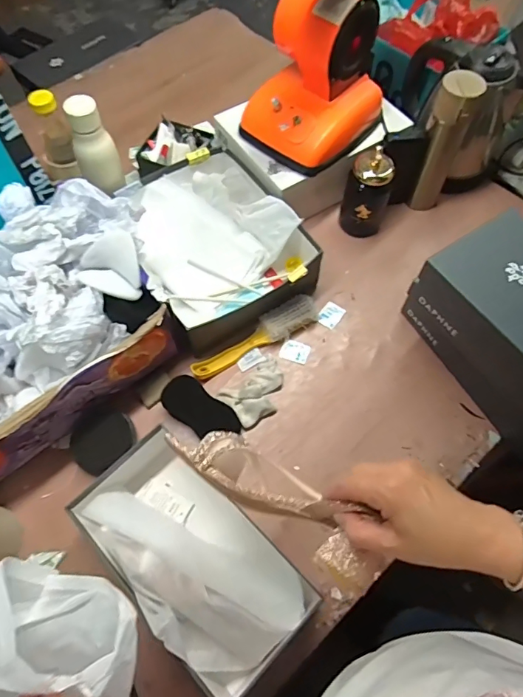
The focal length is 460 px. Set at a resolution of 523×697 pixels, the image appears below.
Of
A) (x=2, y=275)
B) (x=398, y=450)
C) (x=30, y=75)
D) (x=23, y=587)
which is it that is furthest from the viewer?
(x=30, y=75)

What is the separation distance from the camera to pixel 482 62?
28.56 inches

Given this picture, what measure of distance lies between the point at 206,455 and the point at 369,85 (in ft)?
2.257

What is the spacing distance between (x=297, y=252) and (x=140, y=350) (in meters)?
0.331

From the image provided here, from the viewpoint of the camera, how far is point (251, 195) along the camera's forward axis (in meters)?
0.835

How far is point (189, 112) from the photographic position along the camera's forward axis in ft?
3.322

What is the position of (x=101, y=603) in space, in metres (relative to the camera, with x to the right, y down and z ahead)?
(-0.149, 0.238, 0.427)

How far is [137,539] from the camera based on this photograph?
55.9cm

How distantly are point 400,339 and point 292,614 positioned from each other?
1.455ft

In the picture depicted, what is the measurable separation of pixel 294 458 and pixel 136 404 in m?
0.258

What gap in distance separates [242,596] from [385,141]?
707mm

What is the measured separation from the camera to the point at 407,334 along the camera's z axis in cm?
76.8

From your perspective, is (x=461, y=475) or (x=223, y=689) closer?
(x=223, y=689)

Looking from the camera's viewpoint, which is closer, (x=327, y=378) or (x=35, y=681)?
(x=35, y=681)

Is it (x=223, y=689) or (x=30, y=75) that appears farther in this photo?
(x=30, y=75)

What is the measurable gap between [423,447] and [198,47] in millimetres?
1113

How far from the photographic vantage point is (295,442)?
693mm

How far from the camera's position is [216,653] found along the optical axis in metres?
0.527

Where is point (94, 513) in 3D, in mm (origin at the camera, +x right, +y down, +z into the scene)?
(-209, 206, 572)

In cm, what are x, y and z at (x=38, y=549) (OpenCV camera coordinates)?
(-30.6, 27.7, 63.0)

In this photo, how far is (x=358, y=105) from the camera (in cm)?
75.9

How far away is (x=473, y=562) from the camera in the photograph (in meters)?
0.341

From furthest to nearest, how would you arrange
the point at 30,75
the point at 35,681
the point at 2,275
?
the point at 30,75
the point at 2,275
the point at 35,681
